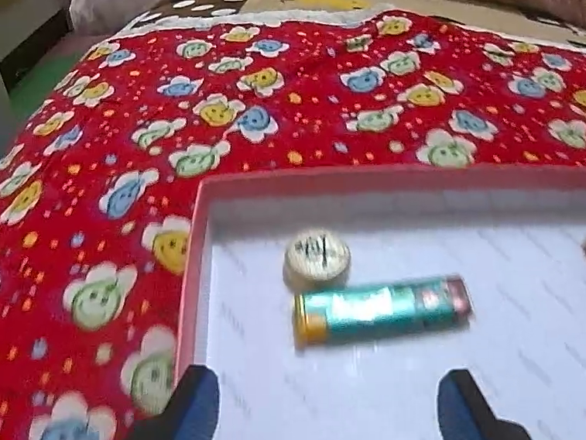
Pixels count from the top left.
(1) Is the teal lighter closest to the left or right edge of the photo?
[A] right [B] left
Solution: A
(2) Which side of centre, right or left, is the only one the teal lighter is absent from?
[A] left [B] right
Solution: A
